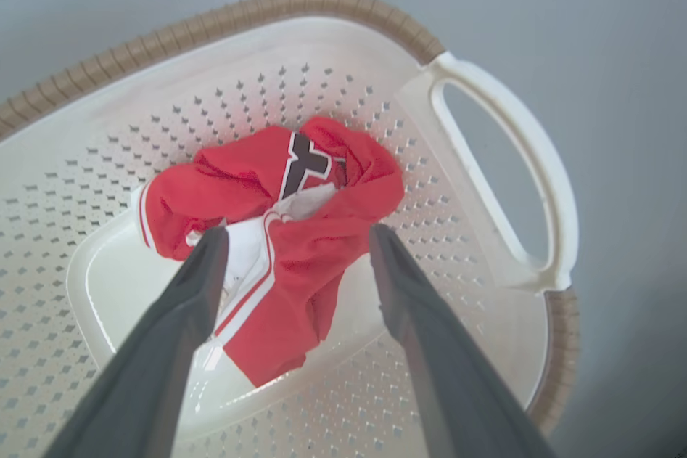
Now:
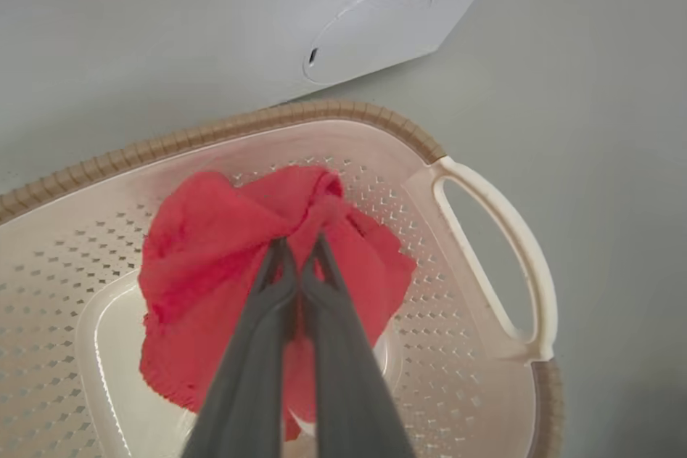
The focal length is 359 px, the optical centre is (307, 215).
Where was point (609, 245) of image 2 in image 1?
[640, 146]
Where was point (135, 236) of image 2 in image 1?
[101, 183]
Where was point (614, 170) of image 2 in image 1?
[653, 56]
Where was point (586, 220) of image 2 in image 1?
[616, 118]
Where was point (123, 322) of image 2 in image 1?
[110, 272]
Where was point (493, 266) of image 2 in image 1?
[507, 179]
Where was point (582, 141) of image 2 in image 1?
[616, 23]
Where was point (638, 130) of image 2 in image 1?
[684, 5]
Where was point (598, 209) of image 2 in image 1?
[631, 104]
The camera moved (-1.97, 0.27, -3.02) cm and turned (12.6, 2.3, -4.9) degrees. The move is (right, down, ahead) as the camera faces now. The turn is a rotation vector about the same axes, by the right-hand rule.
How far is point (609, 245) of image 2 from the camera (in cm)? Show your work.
In image 1: (640, 146)
Lens distortion: too large to triangulate
Estimated depth ≈ 37.3 cm
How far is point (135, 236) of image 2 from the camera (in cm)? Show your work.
In image 1: (101, 183)
Lens distortion: small
With the camera's turn undone = (101, 183) rotated by (-12.6, -2.3, 4.9) degrees = (82, 244)
Disparity in x = 82 − 135 = -53 px
Pixels from centre = 82 − 307 = -225 px
Depth = (focal length × move right − pixels from centre × move ahead) / disparity = (359 × (-1.97) − (-225) × (-3.02)) / (-53) = (-707.23 − 679.5) / (-53) = -1386.73 / (-53) = 26.2 cm
